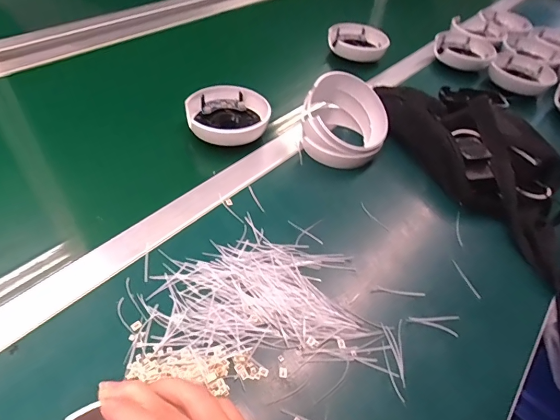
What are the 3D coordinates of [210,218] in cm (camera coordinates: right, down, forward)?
(-8.0, 1.0, 43.8)

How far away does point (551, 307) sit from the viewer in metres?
0.405

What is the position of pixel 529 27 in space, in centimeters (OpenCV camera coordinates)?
(56.9, -41.7, 86.7)

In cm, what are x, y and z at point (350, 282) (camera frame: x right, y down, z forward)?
(7.4, 7.5, 39.6)

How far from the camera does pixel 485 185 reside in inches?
19.11

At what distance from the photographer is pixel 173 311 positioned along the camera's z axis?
34.9 centimetres

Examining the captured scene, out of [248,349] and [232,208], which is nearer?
[248,349]

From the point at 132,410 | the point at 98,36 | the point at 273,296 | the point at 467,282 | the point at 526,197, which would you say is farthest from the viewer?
the point at 98,36

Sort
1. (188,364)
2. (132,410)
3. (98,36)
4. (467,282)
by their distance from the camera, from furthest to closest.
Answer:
(98,36) → (467,282) → (188,364) → (132,410)

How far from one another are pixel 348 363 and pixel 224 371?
0.357ft

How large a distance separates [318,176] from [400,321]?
8.52 inches

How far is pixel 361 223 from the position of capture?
1.485 ft

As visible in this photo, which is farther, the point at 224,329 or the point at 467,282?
the point at 467,282

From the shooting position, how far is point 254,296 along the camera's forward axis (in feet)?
1.203

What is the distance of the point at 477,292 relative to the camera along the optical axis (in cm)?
39.6

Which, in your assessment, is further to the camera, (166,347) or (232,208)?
(232,208)

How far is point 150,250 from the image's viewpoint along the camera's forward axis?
1.294 ft

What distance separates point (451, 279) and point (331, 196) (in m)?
0.168

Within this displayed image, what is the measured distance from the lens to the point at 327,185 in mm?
497

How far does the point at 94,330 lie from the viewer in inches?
13.12

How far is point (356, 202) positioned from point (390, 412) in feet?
0.792

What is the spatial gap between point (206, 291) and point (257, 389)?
0.339 feet

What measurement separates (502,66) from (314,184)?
0.532 meters
